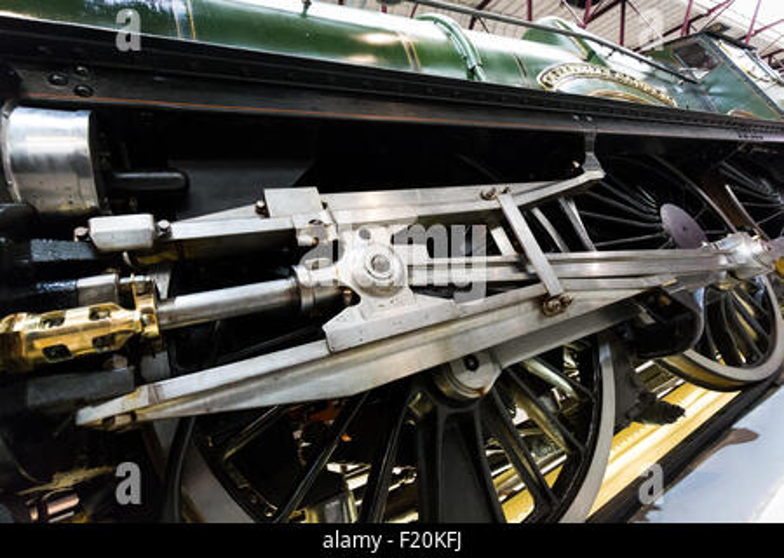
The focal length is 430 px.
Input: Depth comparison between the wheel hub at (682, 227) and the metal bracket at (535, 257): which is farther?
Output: wheel hub
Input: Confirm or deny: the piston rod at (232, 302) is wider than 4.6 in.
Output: Nope.
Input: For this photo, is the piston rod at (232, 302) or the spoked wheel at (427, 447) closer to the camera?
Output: piston rod
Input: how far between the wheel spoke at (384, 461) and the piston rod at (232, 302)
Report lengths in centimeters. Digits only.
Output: 74.5
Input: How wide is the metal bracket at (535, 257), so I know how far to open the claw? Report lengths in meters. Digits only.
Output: 0.060
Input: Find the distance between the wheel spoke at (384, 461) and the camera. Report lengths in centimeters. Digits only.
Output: 146.6
